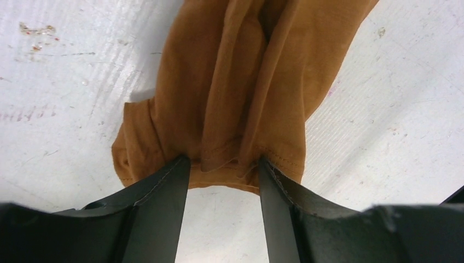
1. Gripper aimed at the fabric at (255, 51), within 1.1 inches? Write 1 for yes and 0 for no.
0
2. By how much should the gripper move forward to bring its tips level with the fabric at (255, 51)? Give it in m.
0.023 meters more.
